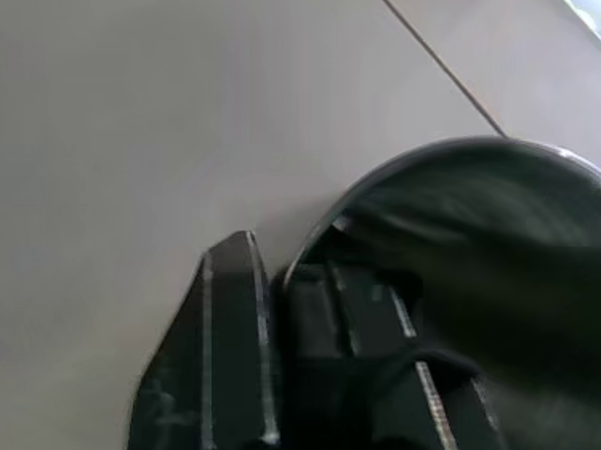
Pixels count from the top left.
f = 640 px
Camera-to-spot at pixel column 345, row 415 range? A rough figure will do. approximately 7cm
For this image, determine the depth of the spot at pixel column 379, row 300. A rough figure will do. approximately 8cm
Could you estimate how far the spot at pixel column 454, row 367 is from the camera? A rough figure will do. approximately 7cm
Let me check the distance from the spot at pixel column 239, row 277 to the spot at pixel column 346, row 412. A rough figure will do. approximately 2cm
